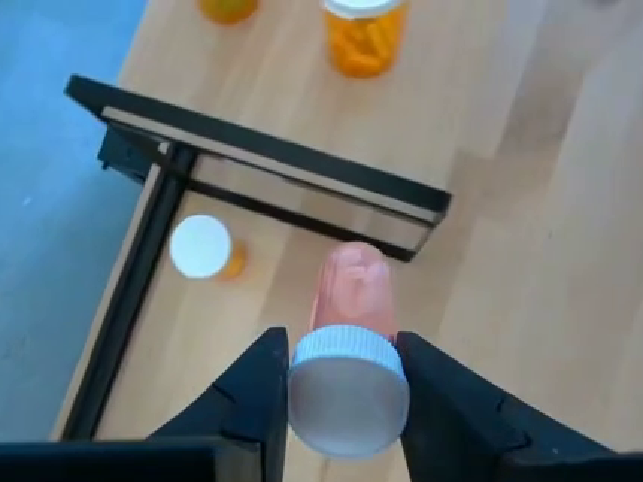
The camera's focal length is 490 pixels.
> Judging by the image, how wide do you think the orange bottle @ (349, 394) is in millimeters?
20
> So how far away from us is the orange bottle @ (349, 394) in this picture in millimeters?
91
